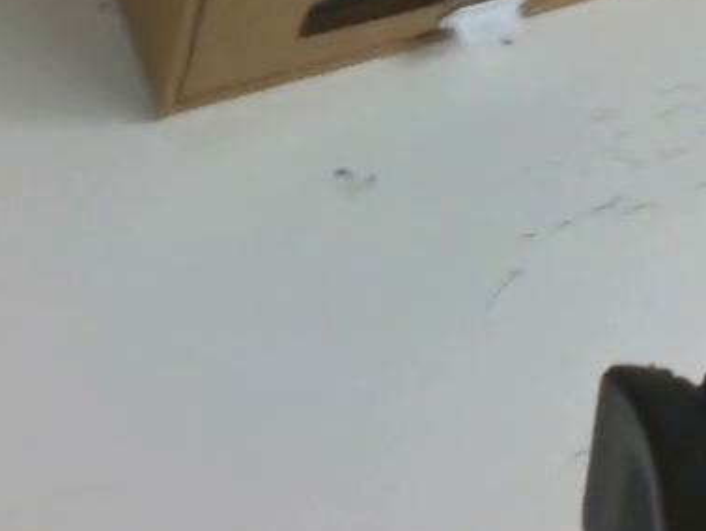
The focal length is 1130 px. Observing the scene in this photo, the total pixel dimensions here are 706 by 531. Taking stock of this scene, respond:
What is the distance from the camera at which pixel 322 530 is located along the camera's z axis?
0.985 feet

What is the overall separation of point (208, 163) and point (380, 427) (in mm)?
91

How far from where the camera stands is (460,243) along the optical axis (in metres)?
0.340

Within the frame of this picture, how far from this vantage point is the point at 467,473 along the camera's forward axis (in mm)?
314

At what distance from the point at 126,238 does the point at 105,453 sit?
61 mm

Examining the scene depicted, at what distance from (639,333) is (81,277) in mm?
161

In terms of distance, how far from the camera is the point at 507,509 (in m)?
0.313

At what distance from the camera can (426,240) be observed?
0.338 metres

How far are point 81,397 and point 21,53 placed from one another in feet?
0.351

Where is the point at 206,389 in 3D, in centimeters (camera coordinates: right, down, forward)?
(-4.0, 3.4, 30.6)

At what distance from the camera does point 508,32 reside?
1.215 ft

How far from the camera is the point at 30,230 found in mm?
310

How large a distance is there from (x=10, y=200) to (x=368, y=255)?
0.104 meters

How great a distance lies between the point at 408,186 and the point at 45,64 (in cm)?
11.5

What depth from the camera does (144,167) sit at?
12.82 inches

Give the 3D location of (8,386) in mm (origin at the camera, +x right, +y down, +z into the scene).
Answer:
(-90, 32, 292)

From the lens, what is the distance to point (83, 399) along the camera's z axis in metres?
0.297

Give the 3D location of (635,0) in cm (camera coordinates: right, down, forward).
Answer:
(9.5, -8.9, 38.9)
